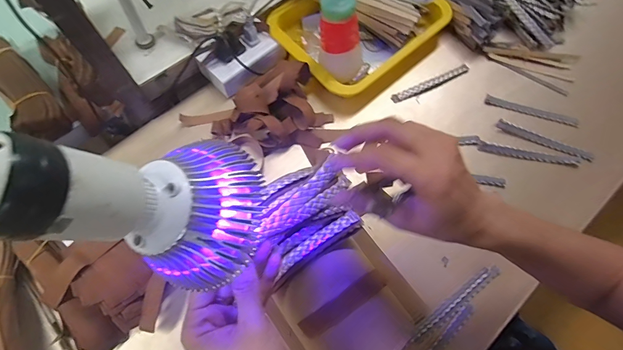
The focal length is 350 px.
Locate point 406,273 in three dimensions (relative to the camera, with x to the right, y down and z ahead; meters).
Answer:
(0.118, 0.122, 0.438)

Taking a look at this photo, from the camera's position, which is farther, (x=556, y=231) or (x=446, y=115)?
(x=446, y=115)

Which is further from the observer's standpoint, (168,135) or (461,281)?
(168,135)

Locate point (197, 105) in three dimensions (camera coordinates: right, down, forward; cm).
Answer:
(-17.3, -10.6, 53.4)

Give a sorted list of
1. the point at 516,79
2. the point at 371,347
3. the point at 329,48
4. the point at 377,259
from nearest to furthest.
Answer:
the point at 371,347, the point at 377,259, the point at 329,48, the point at 516,79

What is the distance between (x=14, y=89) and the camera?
447 millimetres

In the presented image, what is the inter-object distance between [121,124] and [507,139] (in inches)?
22.07

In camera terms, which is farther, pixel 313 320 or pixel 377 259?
pixel 377 259

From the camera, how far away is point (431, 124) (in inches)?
20.84

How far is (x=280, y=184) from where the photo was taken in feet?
1.198

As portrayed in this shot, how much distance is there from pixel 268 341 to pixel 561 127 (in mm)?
519

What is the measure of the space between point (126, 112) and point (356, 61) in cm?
33.9

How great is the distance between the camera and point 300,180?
374 mm

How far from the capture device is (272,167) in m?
0.500

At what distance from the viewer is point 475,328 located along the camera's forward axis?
1.400 ft

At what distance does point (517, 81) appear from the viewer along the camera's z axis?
21.79 inches

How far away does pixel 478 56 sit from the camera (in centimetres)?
56.8

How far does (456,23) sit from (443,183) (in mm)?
438

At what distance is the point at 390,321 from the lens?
335 mm

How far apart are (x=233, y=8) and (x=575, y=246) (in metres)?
0.526

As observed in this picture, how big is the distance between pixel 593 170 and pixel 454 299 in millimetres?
279

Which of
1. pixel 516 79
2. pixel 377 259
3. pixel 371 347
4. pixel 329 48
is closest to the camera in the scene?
pixel 371 347

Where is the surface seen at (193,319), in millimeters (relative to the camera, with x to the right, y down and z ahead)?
(-84, 103, 253)
